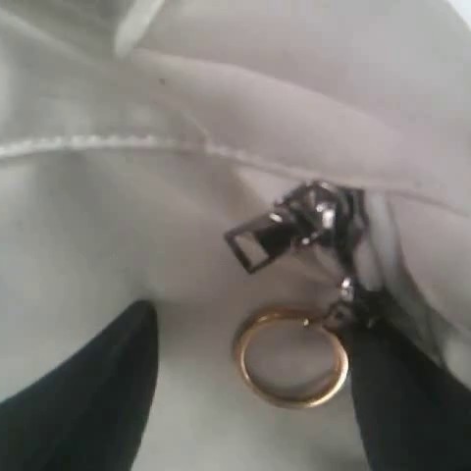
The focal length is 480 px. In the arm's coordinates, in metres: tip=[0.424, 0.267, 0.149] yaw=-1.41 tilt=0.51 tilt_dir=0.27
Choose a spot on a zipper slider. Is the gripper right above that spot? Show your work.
Zipper slider: pixel (298, 231)
Where the gripper would land: (255, 344)
Gap right in the image ≈ 0.009 m
Gap up in the image ≈ 0.025 m
Image right, in the arm's axes = (cos(yaw), sin(yaw)) = (cos(-1.41), sin(-1.41)) = (0.160, -0.987)
Image up, in the arm's axes = (-sin(yaw), cos(yaw)) = (0.987, 0.160)
Move = gap right × image right + gap up × image up = 0.009 × (0.160, -0.987) + 0.025 × (0.987, 0.160) = (0.026, -0.005) m
Goal = tip + move = (0.424, 0.267) + (0.026, -0.005) = (0.450, 0.262) m
Distance to move = √(0.026² + (-0.005)²) = 0.026 m
Lined up (within 0.02 m)? 0.026 ≥ 0.02, so no
